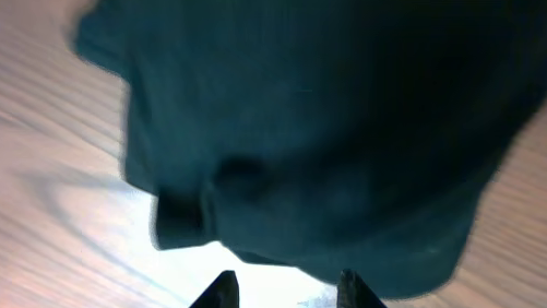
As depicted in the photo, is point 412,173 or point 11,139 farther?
point 11,139

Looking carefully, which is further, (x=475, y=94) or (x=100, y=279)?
(x=100, y=279)

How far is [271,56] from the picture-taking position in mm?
178

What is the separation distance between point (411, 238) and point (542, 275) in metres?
0.086

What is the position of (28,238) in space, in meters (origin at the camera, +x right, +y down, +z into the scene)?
(-0.177, 0.061, 0.259)

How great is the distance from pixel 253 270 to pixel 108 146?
12.1 cm

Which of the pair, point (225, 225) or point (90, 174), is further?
point (90, 174)

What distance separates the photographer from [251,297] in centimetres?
23.5

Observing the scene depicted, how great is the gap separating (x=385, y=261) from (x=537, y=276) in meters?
0.092

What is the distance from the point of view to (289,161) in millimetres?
187

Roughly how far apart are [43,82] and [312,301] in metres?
0.217

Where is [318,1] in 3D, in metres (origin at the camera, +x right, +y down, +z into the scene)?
(0.021, -0.072, 0.168)

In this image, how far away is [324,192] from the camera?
0.604ft

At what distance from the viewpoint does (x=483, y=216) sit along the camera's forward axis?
0.190 metres

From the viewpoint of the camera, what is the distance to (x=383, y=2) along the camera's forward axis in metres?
0.165

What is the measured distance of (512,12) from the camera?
0.511ft

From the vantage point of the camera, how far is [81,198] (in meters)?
0.240

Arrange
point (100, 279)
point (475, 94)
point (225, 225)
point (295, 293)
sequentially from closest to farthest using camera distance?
1. point (475, 94)
2. point (225, 225)
3. point (295, 293)
4. point (100, 279)

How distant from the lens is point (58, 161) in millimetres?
235

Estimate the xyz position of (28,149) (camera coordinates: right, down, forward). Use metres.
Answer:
(-0.160, -0.003, 0.238)

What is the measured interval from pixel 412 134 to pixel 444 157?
0.79 inches

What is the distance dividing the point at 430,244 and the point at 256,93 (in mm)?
122

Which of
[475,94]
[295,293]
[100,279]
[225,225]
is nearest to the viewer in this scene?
[475,94]
